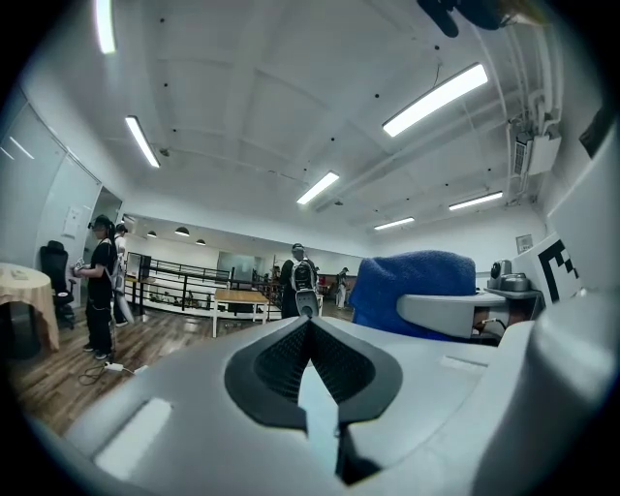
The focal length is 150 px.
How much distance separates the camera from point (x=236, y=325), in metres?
2.718 metres

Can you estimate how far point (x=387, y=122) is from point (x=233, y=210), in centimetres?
359.0 centimetres

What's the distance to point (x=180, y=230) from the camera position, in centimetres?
382.2 centimetres

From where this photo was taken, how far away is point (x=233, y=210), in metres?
3.455 metres

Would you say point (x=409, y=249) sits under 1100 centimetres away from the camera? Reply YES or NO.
YES

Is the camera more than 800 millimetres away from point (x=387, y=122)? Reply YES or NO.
YES

